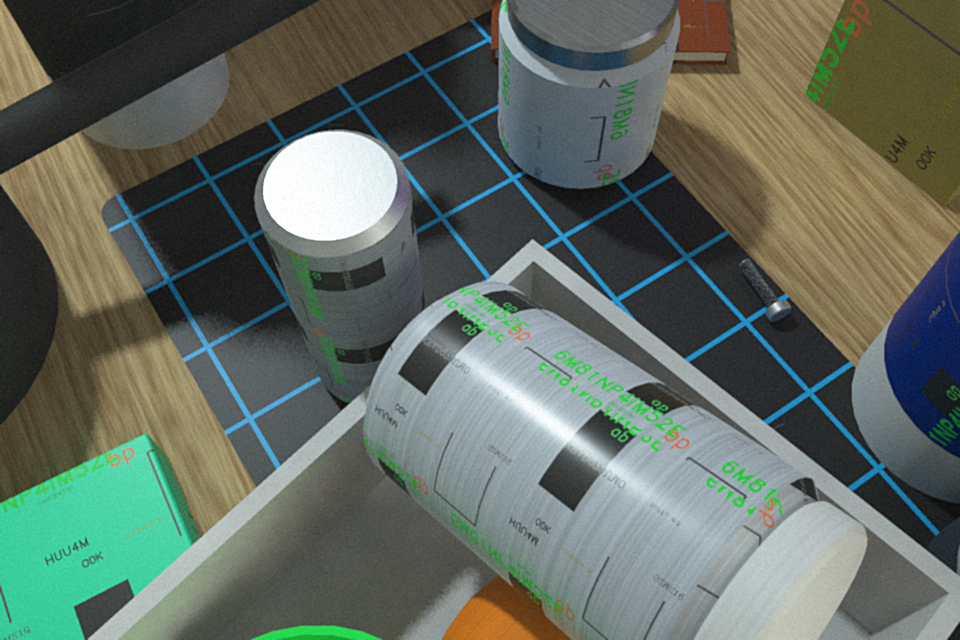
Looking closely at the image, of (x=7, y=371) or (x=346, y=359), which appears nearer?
(x=346, y=359)

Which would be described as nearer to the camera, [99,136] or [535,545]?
[535,545]

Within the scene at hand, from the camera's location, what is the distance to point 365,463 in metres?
0.379

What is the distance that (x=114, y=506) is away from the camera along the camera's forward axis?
0.381 meters

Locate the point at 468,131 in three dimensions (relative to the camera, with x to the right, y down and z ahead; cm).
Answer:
(-0.6, -9.9, 50.1)

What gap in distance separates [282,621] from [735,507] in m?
0.210

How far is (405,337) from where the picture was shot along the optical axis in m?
0.308

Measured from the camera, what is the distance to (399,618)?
15.01 inches

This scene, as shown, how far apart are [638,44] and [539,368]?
0.581 ft

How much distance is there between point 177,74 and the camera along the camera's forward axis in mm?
398

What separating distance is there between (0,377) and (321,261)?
0.190m

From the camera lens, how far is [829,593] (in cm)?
26.8

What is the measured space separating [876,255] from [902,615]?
0.187 meters

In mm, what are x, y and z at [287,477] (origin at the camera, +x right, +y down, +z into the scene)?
(-68, 55, 334)

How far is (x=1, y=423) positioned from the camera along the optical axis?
1.407 feet

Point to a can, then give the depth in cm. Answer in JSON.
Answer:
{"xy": [343, 250], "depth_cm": 31.2}

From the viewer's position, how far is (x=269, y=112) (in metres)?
0.512
